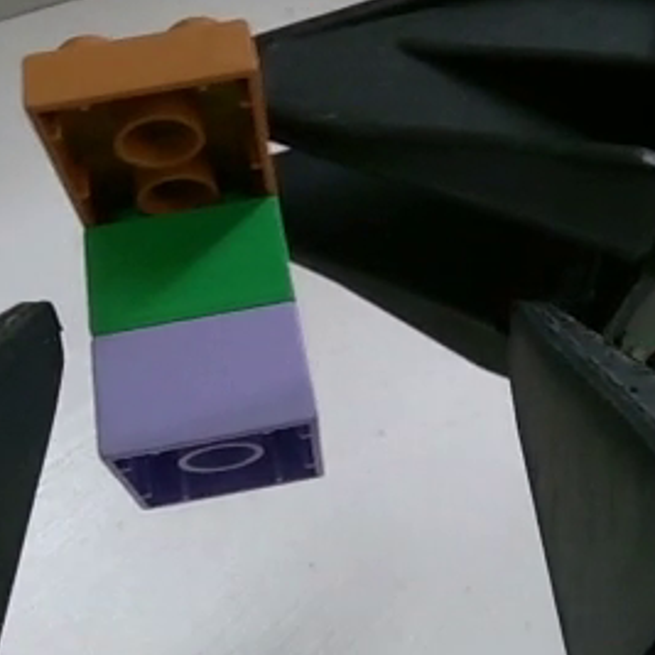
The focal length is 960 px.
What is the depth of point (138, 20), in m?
0.62
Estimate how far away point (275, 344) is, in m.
0.14
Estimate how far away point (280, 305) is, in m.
0.14
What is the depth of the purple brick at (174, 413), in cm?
13.8
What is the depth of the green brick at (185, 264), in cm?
14.8
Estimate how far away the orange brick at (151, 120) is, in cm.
13.0
